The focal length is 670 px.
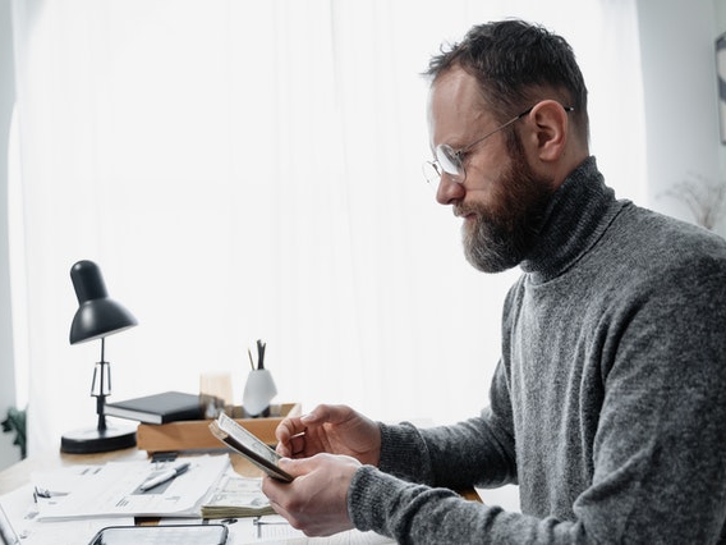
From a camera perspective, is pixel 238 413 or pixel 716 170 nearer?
pixel 238 413

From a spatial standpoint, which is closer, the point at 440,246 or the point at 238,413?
the point at 238,413

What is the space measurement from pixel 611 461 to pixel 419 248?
7.08 ft

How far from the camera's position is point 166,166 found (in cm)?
282

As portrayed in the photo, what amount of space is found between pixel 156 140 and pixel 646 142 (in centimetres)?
210

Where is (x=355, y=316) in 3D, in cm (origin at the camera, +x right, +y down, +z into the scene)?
(-3, 18, 281)

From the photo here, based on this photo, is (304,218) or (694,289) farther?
(304,218)

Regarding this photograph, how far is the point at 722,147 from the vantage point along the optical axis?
292 cm

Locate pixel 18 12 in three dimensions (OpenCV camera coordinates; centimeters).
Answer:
(-140, -106, 276)

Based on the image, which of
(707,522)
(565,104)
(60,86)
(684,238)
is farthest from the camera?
(60,86)

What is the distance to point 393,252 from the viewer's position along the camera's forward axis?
2.82m

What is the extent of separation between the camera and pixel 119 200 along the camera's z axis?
2.81m

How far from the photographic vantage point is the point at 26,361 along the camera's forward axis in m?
2.88

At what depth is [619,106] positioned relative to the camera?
289cm

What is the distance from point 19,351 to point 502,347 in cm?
236

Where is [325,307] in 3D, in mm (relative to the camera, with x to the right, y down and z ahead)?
(-156, 146, 2803)

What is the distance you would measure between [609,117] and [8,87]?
2539mm

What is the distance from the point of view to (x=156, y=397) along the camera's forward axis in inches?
67.0

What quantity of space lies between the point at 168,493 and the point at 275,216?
1728 mm

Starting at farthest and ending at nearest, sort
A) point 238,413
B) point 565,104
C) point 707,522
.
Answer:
point 238,413 > point 565,104 > point 707,522

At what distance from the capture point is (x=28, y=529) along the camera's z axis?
1.04 metres

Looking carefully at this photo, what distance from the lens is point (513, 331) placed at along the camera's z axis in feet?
3.94

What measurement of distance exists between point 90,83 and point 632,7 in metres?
2.33
